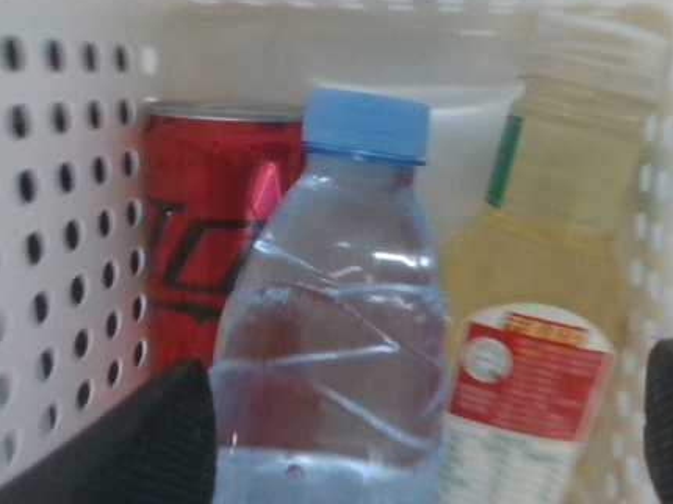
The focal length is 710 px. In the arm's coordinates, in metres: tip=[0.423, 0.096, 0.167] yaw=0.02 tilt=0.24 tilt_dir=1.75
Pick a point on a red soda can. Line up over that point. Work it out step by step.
Red soda can: pixel (202, 208)
Going straight down, the gripper lands at: (439, 316)
Error right in the picture ~ -0.077 m
Error up in the picture ~ 0.023 m
Picture right, in the arm's axes = (cos(yaw), sin(yaw)) = (cos(0.02), sin(0.02)) = (1.000, 0.020)
Picture up, in the arm's axes = (-sin(yaw), cos(yaw)) = (-0.020, 1.000)
Move = error right * picture right + error up * picture up = -0.077 * (1.000, 0.020) + 0.023 * (-0.020, 1.000) = (-0.077, 0.021) m
Goal = tip + move = (0.423, 0.096) + (-0.077, 0.021) = (0.346, 0.117) m
Distance to move = sqrt((-0.077)**2 + 0.021**2) = 0.080 m
Lined up to begin with (within 0.02 m)? 0.080 >= 0.02, so no
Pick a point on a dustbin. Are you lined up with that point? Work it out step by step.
Dustbin: pixel (38, 176)
Going straight down, the gripper lands at: (439, 316)
Error right in the picture ~ -0.109 m
Error up in the picture ~ 0.037 m
Picture right, in the arm's axes = (cos(yaw), sin(yaw)) = (cos(0.02), sin(0.02)) = (1.000, 0.020)
Picture up, in the arm's axes = (-sin(yaw), cos(yaw)) = (-0.020, 1.000)
Move = error right * picture right + error up * picture up = -0.109 * (1.000, 0.020) + 0.037 * (-0.020, 1.000) = (-0.110, 0.035) m
Goal = tip + move = (0.423, 0.096) + (-0.110, 0.035) = (0.313, 0.131) m
Distance to move = sqrt((-0.110)**2 + 0.035**2) = 0.115 m
Lined up (within 0.02 m)? 0.115 >= 0.02, so no
